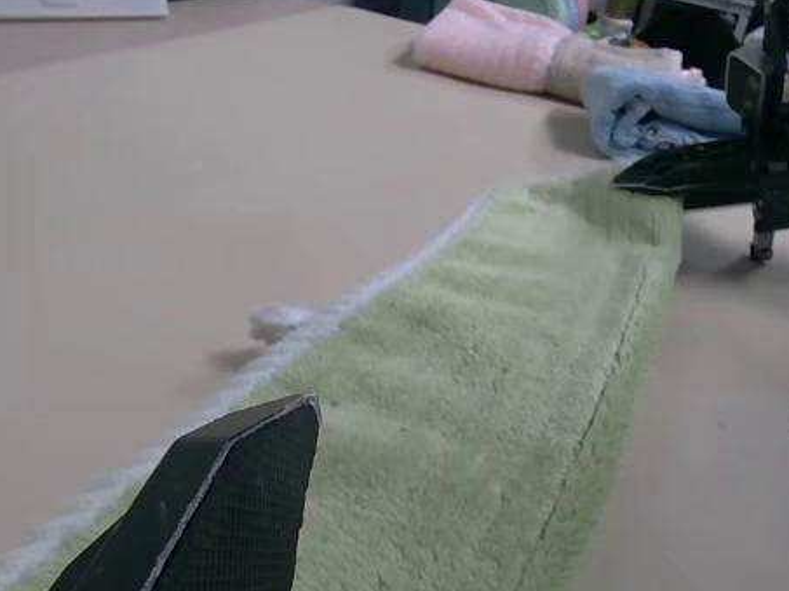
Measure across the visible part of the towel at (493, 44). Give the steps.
Actual size: about 11.9 cm
Edges: (429, 23), (550, 63)
Size in the image = sqrt((550 - 429)^2 + (63 - 23)^2) = 127 px
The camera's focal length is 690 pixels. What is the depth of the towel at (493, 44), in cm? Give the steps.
Depth = focal length * actual size / size in the image = 690 * 11.9 / 127 = 64.7 cm
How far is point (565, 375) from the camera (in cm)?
24.7
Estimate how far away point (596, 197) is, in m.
0.376
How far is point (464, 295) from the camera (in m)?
0.273
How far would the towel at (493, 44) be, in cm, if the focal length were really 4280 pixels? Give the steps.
Depth = focal length * actual size / size in the image = 4280 * 11.9 / 127 = 401.0 cm
